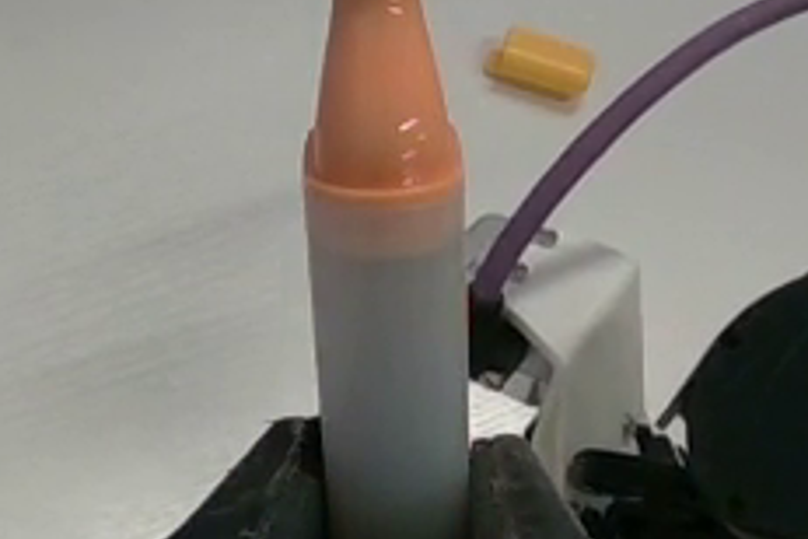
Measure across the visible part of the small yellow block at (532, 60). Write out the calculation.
Actual size ≈ 4.2 cm
Opposite edges: (497, 49), (590, 80)
Size in the image = √((590 − 497)² + (80 − 49)²) = 98 px
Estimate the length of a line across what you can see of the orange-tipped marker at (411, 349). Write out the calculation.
Actual size ≈ 1.4 cm
Opposite edges: (316, 352), (466, 348)
Size in the image = √((466 − 316)² + (352 − 348)²) = 150 px
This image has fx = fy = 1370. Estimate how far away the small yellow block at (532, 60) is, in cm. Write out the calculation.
Distance from the camera = focal length × actual size ÷ size in the image = 1370 × 4.2 ÷ 98 = 58.7 cm
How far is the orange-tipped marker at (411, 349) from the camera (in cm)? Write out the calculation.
Distance from the camera = focal length × actual size ÷ size in the image = 1370 × 1.4 ÷ 150 = 12.8 cm
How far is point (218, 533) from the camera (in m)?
0.107
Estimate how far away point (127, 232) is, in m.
0.503
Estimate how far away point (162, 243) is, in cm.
50.4
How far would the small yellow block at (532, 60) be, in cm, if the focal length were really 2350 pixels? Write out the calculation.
Distance from the camera = focal length × actual size ÷ size in the image = 2350 × 4.2 ÷ 98 = 100.7 cm
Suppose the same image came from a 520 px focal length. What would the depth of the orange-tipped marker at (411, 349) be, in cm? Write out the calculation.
Distance from the camera = focal length × actual size ÷ size in the image = 520 × 1.4 ÷ 150 = 4.9 cm
